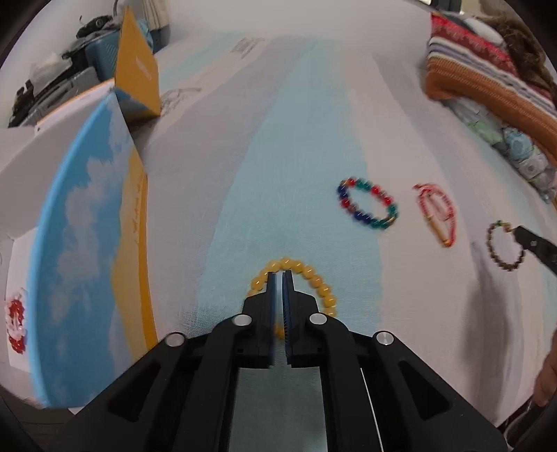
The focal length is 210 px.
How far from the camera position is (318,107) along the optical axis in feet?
1.10

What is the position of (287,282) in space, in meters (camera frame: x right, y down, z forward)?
(0.006, 0.030, 0.117)

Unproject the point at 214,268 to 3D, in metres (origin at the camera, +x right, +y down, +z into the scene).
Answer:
(-0.050, 0.032, 0.165)

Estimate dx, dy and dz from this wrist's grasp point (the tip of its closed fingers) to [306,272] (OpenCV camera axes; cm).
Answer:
(2.4, 0.0, 3.6)

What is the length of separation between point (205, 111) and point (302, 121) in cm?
16.6

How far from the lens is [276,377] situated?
12.4 centimetres

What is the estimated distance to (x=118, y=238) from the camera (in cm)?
12.1

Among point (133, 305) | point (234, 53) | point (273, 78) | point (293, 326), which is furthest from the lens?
point (234, 53)

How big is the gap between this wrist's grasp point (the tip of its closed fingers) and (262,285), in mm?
30

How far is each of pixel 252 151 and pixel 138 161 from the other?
0.445ft

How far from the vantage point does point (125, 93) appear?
149mm

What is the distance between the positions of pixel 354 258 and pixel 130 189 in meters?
0.21

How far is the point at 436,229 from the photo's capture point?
193 mm

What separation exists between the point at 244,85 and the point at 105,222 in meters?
0.42

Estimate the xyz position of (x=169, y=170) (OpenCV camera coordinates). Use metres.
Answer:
(-0.127, -0.068, 0.225)

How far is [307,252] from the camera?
0.579 ft

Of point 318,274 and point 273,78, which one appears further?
point 273,78

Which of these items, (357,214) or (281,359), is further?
(357,214)

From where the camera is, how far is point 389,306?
0.15m

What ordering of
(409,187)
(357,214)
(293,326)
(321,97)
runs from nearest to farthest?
(293,326) → (357,214) → (409,187) → (321,97)

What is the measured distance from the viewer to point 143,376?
0.04 m

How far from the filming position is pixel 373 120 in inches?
12.98

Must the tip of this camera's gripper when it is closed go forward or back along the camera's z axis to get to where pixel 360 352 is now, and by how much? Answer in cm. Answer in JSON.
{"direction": "back", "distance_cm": 6.4}

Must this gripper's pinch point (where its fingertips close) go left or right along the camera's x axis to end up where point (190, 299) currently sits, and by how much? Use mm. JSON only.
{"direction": "left", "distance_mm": 67}

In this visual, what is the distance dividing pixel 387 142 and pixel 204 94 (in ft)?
1.20

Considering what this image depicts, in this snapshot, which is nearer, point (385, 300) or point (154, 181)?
point (385, 300)

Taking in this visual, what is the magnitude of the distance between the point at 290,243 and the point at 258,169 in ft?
0.31
